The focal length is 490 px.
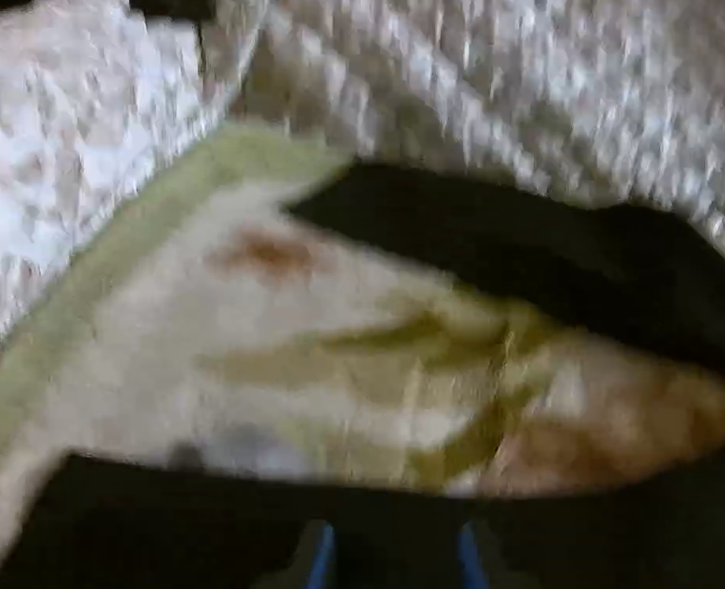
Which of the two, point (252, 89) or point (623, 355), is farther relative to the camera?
point (252, 89)

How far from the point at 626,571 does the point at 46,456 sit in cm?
20.3

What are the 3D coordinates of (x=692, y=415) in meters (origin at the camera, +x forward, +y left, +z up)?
(0.173, -0.145, -0.046)

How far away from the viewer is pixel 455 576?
11.7cm

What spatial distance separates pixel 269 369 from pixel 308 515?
0.07 metres

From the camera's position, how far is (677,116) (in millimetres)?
358

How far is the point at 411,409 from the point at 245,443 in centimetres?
6.4

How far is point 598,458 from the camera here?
0.542 feet

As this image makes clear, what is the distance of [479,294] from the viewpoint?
24.4 cm

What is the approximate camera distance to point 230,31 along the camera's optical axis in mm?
367

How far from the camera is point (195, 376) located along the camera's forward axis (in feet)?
0.59

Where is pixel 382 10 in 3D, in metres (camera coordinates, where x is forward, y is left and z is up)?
(0.363, -0.012, 0.245)

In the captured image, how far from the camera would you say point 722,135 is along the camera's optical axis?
0.35 metres

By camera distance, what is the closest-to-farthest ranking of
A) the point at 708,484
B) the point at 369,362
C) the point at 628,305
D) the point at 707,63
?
the point at 708,484
the point at 369,362
the point at 628,305
the point at 707,63

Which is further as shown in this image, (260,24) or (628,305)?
(260,24)

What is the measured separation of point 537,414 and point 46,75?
0.32 meters

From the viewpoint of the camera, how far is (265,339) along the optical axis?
7.87 inches

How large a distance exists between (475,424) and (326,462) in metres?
0.06

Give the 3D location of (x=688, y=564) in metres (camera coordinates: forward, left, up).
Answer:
(0.112, -0.106, -0.081)

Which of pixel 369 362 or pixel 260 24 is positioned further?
pixel 260 24

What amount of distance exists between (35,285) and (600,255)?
31.1 centimetres

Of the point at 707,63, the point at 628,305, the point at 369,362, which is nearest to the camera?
the point at 369,362

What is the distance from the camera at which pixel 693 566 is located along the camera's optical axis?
0.363ft
